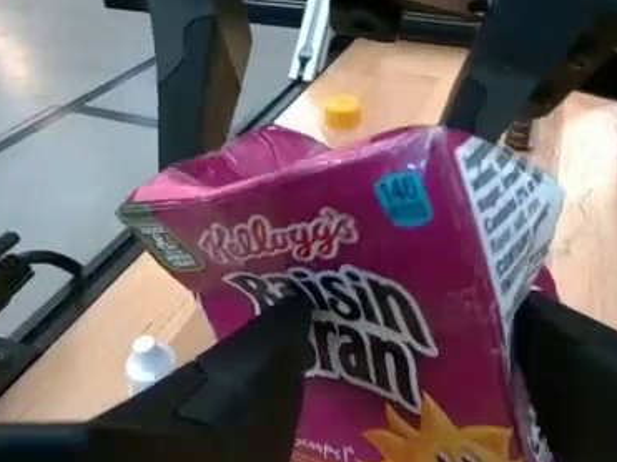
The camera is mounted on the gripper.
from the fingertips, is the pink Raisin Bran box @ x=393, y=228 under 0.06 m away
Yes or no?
yes
